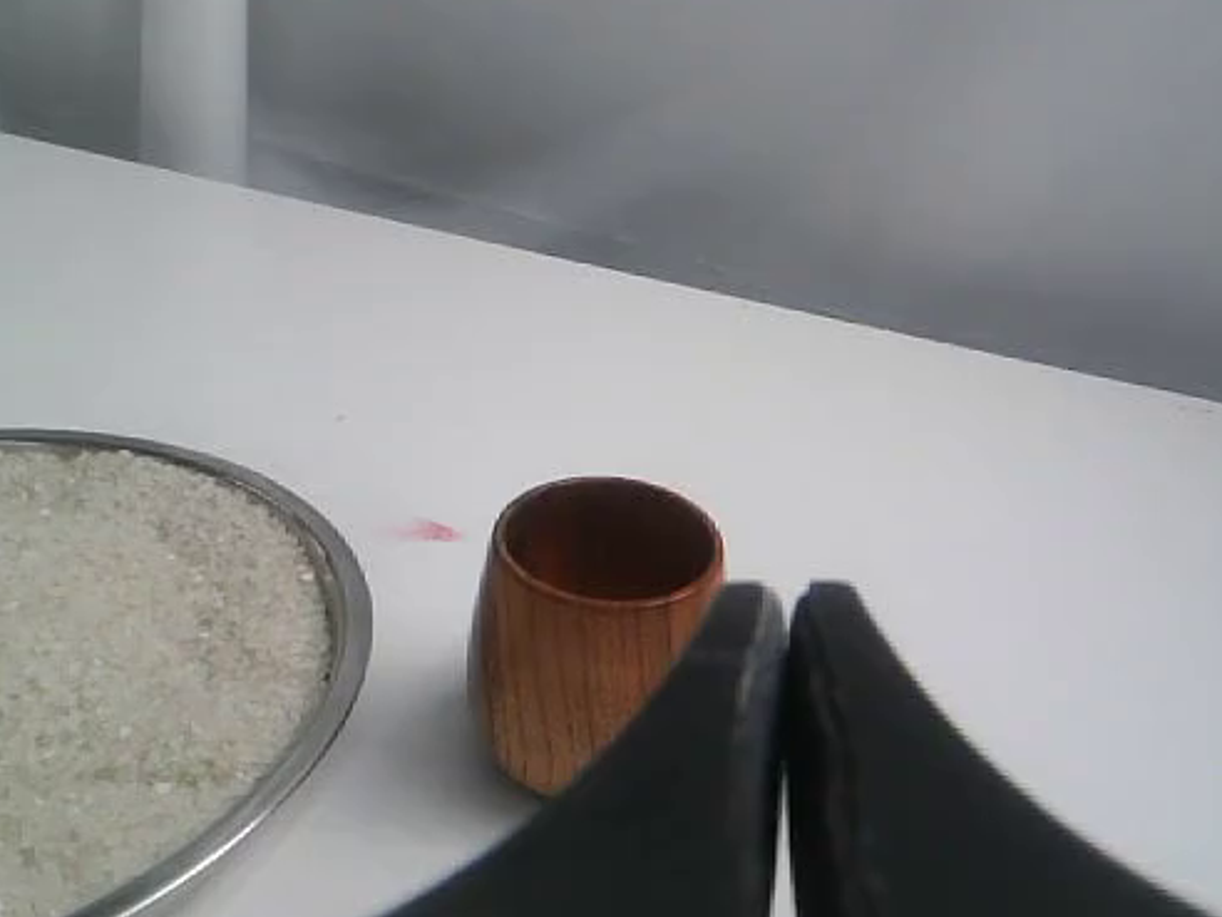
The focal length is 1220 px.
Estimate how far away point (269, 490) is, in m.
0.419
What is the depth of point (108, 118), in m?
0.855
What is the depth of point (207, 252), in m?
0.674
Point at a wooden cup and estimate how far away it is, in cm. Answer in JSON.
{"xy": [557, 657], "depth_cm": 33.0}
